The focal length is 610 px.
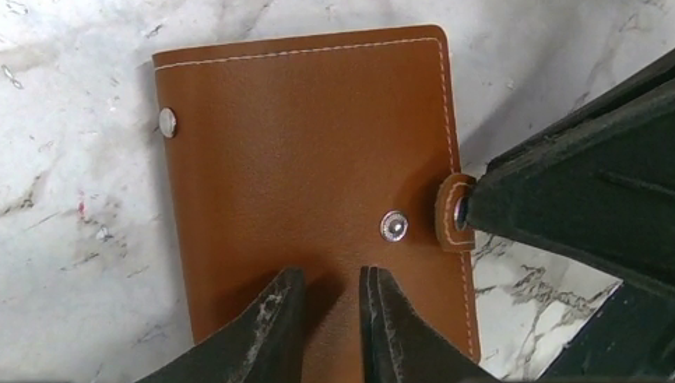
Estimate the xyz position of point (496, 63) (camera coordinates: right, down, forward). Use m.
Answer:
(0.053, -0.043, 0.200)

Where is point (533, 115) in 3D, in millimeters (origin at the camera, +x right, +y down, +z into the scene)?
(69, -27, 211)

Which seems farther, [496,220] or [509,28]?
[509,28]

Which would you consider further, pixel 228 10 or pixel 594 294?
pixel 594 294

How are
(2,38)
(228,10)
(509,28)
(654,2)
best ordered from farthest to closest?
(654,2) → (509,28) → (228,10) → (2,38)

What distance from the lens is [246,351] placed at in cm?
9.1

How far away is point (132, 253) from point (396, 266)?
7.0cm

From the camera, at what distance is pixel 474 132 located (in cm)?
19.8

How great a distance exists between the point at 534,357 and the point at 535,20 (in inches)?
4.89

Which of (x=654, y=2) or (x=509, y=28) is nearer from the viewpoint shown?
(x=509, y=28)

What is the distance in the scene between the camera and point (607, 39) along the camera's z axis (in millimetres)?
228

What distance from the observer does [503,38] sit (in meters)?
0.201

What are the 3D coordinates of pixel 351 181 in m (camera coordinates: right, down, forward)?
(0.004, -0.003, 0.160)

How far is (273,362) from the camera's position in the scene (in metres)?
0.098

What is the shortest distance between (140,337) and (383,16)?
0.360 feet

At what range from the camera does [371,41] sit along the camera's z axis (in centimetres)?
15.9

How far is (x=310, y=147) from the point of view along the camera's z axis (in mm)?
154

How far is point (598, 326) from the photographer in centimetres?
24.5

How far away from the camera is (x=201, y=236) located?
14.4cm

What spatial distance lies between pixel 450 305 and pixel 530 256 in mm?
54

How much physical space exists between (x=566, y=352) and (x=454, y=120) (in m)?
0.119

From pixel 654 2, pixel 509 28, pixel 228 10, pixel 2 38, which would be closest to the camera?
pixel 2 38

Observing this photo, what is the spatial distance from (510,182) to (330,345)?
6.4cm
